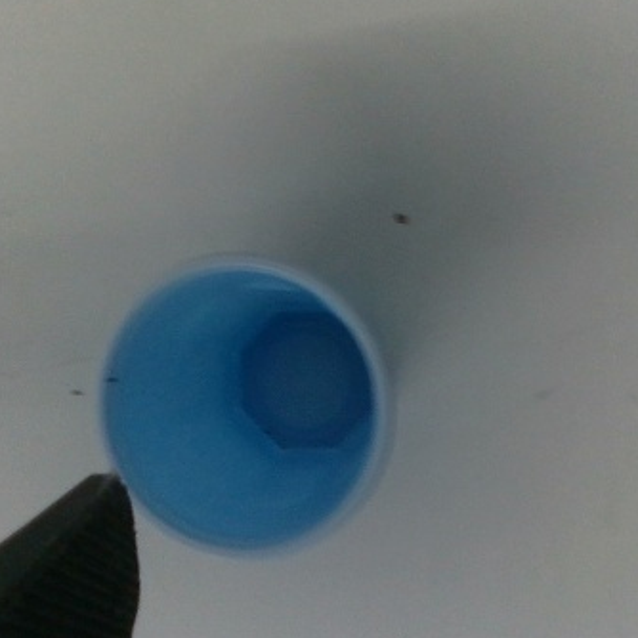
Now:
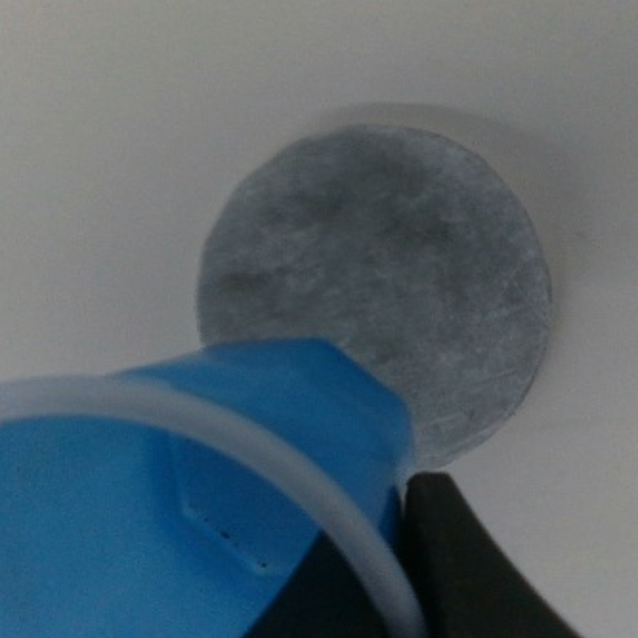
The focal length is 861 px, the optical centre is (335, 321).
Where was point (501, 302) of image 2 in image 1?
out of view
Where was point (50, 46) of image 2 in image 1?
out of view
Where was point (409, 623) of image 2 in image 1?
on the gripper
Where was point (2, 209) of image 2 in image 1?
out of view
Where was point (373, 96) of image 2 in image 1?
out of view
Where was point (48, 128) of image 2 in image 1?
out of view
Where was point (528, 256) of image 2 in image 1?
out of view
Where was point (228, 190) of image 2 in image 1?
out of view
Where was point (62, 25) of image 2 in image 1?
out of view
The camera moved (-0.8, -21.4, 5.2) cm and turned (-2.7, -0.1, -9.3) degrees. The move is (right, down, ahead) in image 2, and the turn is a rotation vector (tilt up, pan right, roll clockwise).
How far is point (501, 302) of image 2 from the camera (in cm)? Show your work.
In image 1: out of view, so can't triangulate
Estimated depth: about 21.1 cm
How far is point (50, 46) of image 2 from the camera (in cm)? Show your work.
In image 1: out of view, so can't triangulate
Estimated depth: about 23.3 cm
